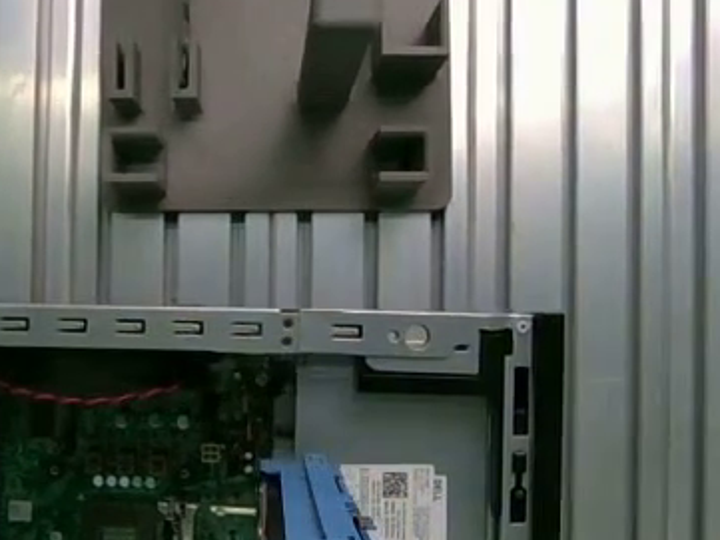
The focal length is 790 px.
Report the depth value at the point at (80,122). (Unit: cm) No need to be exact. ~46 centimetres
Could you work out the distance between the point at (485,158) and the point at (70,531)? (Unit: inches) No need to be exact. ~13 inches
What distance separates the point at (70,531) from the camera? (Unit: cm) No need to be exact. ~43 centimetres
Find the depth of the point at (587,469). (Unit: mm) ~481 millimetres
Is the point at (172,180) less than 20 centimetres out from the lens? no
